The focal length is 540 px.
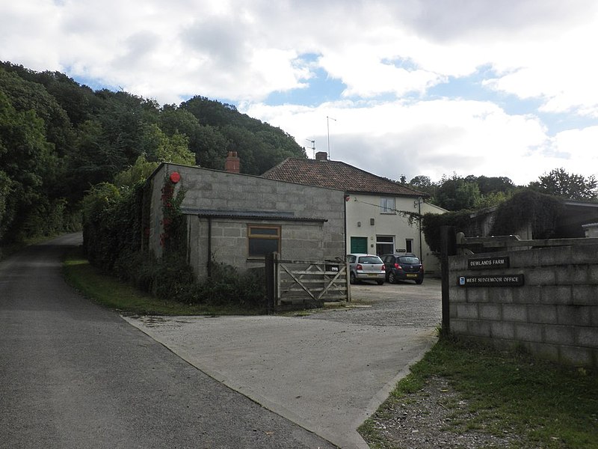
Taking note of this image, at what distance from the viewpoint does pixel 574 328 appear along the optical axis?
6402 millimetres

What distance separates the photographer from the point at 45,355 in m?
8.55

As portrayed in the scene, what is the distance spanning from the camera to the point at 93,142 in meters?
39.7

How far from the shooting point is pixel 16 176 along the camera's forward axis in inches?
1577

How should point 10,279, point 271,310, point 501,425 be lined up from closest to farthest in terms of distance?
point 501,425, point 271,310, point 10,279

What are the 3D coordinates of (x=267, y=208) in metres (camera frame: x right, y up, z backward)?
(-1.23, 0.62, -20.77)

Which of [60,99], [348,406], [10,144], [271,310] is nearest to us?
[348,406]

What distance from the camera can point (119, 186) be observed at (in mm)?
32906

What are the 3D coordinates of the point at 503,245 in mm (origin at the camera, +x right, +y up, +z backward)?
(3139, -327, -8219)

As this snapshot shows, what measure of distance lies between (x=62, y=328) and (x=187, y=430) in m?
7.64

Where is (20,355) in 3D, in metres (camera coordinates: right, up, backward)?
(-4.43, -2.08, -8.52)

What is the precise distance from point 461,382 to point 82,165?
39.3 meters

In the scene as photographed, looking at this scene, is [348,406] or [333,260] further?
[333,260]

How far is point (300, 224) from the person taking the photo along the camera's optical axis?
17938 millimetres

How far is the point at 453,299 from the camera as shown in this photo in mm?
8453

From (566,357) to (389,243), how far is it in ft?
96.3

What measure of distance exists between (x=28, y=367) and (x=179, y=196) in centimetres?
1192

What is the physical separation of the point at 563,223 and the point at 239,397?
84.4ft

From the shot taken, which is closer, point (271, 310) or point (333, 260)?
point (271, 310)

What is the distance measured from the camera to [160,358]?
868cm

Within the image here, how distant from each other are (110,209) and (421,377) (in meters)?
25.0

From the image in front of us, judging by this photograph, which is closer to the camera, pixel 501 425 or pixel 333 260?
pixel 501 425

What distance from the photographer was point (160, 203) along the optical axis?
2069 cm
